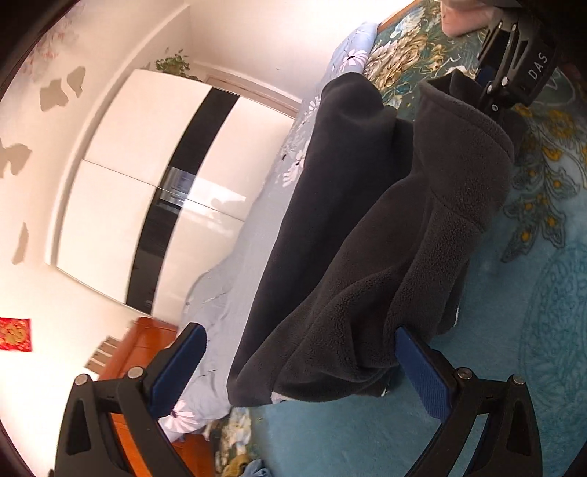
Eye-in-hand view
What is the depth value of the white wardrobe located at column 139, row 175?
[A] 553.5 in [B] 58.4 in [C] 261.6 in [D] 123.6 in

[B] 58.4 in

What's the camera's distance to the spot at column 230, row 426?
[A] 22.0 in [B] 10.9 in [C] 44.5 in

[A] 22.0 in

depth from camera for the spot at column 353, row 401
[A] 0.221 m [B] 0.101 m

[A] 0.221 m

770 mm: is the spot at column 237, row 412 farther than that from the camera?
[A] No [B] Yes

[A] No

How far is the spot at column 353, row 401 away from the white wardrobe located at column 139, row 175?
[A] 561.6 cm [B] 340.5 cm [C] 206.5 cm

[C] 206.5 cm

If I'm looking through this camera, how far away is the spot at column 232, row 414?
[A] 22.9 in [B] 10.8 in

[A] 22.9 in

